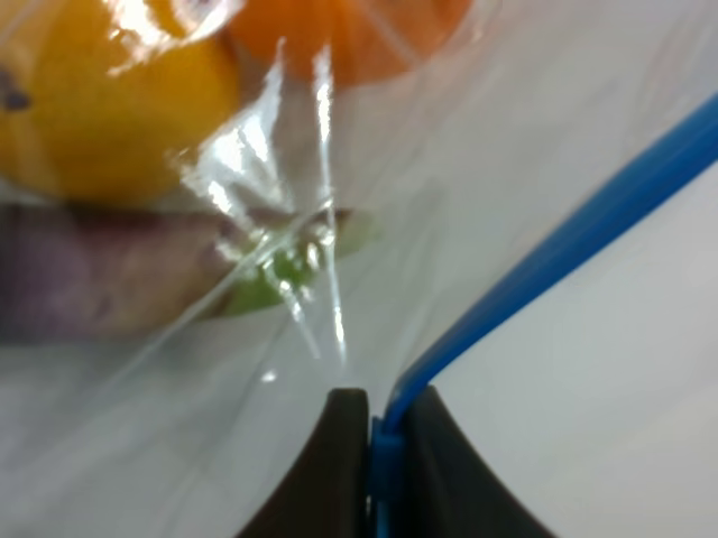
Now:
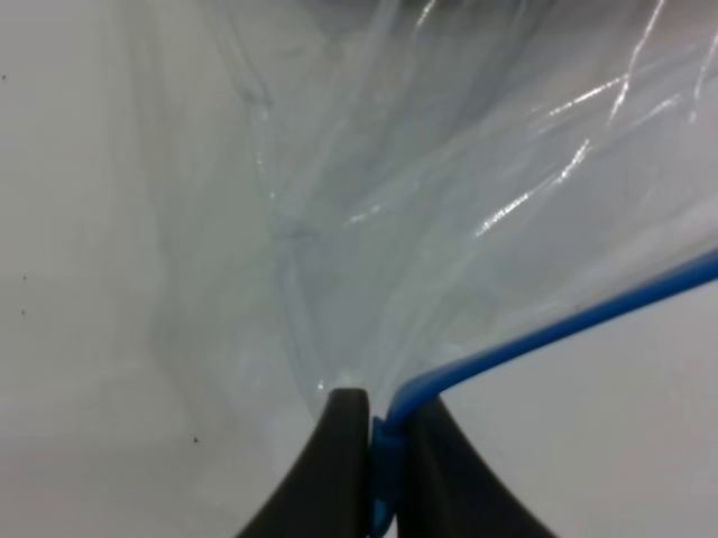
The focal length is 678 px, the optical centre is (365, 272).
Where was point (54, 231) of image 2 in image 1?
out of view
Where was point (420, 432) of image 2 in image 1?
on the gripper
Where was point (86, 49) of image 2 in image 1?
out of view
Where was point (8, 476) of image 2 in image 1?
out of view
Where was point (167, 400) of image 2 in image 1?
out of view
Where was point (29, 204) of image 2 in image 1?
out of view
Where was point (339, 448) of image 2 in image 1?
on the gripper
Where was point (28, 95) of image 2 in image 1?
out of view
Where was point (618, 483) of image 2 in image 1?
out of view
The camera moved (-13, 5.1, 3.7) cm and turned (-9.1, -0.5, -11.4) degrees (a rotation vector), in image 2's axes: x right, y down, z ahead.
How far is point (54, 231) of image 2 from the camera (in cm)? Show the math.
Match in image 1: out of view, so can't triangulate
Depth ~ 18.9 cm
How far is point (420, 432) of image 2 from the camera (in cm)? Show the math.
Match in image 1: it moves with the camera, so can't triangulate
Depth ~ 10.3 cm
